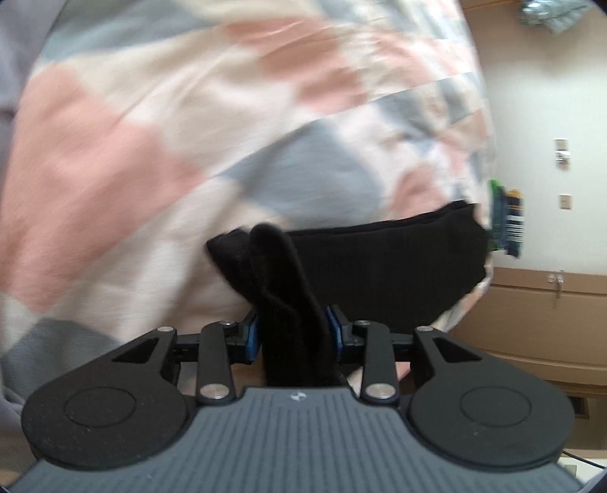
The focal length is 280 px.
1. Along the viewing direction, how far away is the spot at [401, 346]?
The spot at [401, 346] sits about 9.2 centimeters away.
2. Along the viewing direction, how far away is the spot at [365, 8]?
The spot at [365, 8] sits about 31.8 centimeters away.
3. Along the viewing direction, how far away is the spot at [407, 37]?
The spot at [407, 37] sits about 42.1 centimeters away.
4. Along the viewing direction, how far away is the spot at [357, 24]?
The spot at [357, 24] sits about 29.8 centimeters away.
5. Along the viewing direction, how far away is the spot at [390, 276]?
The spot at [390, 276] sits about 31.9 centimeters away.
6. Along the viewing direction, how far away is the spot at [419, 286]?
The spot at [419, 286] sits about 37.6 centimeters away.
